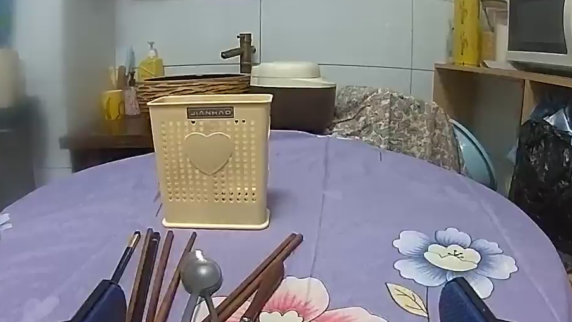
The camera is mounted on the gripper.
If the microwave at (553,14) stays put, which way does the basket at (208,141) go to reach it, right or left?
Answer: right
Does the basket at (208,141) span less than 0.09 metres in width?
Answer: no
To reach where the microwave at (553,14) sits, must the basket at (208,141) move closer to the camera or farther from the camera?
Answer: farther
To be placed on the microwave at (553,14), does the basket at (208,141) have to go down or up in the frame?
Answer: up
